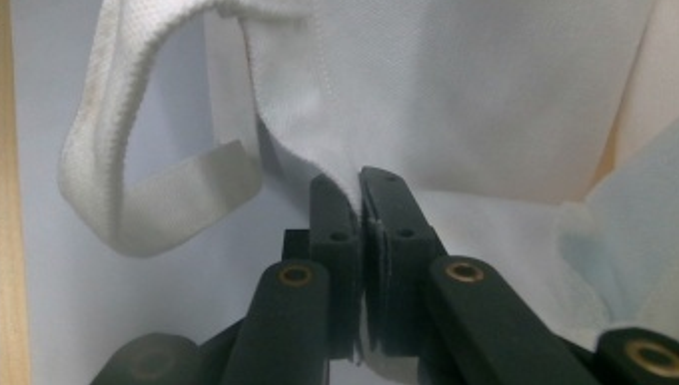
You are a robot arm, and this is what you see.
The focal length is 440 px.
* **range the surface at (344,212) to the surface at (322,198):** 0.008 m
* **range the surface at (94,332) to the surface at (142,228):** 0.118 m
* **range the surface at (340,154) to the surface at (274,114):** 0.019 m
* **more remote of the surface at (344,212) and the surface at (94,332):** The surface at (94,332)
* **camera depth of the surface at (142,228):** 0.095 m
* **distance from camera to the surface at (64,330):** 0.182 m
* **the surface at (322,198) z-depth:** 0.095 m
